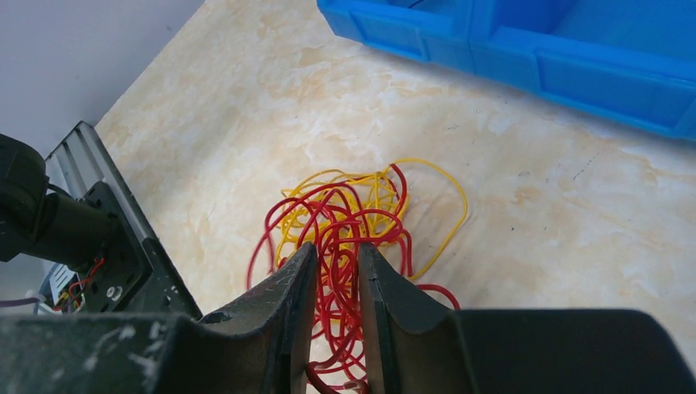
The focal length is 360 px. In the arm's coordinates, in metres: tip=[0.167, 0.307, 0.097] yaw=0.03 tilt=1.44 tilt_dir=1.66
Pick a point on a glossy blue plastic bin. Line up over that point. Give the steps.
Glossy blue plastic bin: at (597, 53)
Going straight down, the gripper lands at: (404, 301)
Error right in the image ≈ 0.125 m
Error up in the image ≈ 0.086 m
Image right, in the arm's axes = (cos(yaw), sin(yaw)) = (cos(0.03), sin(0.03)) = (1.000, 0.030)
Image up, in the arm's axes = (-sin(yaw), cos(yaw)) = (-0.030, 1.000)
Move = error right * image right + error up * image up = 0.125 * (1.000, 0.030) + 0.086 * (-0.030, 1.000) = (0.122, 0.090) m
New position = tip + move = (0.167, 0.307) + (0.122, 0.090) = (0.289, 0.397) m
Distance to move = sqrt(0.122^2 + 0.090^2) = 0.152 m
Lined up already (within 0.02 m)? 0.152 >= 0.02, so no
